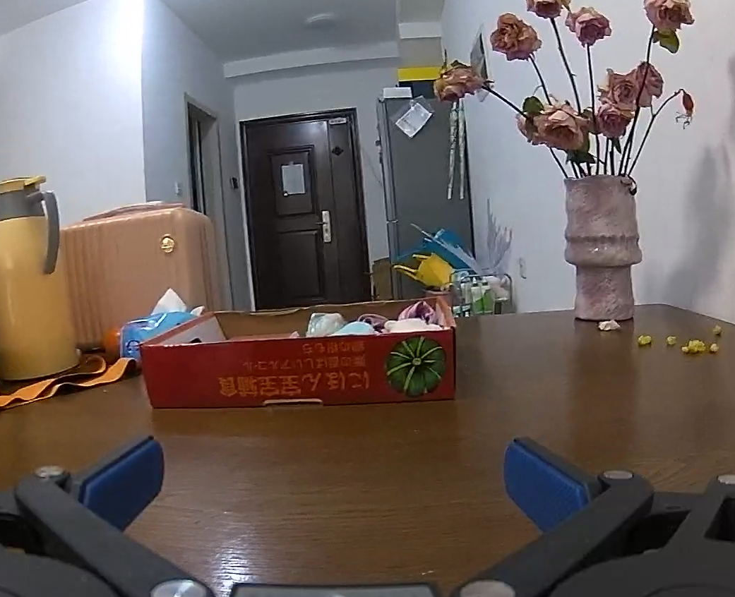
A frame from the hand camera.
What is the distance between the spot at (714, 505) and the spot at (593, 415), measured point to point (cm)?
About 37.6 cm, straight-line.
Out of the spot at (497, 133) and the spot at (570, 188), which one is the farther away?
That's the spot at (497, 133).
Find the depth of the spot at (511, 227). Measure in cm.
Close to 228.1 cm.
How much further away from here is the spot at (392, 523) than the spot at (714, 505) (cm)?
The gap is 21.4 cm.
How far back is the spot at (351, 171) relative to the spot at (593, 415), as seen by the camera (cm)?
Around 454.0 cm deeper.
